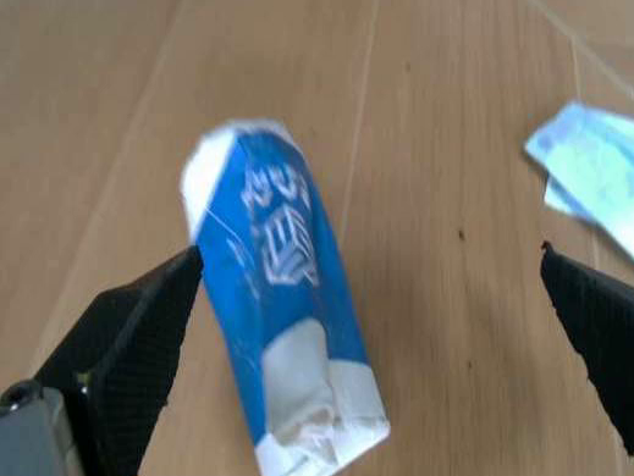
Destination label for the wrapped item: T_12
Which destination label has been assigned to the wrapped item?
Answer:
The label is T_12.
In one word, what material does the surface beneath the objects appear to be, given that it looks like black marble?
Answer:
Wood
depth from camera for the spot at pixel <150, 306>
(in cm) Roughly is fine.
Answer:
9 cm
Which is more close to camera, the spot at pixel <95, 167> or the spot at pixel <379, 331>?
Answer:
the spot at pixel <379, 331>
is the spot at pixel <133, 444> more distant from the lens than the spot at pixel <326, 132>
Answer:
no
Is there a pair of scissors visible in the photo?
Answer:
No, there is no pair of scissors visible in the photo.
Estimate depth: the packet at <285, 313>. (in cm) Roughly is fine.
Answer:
15 cm
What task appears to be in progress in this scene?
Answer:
The open gripper appears to be approaching the long wrapped item, possibly to pick it up.
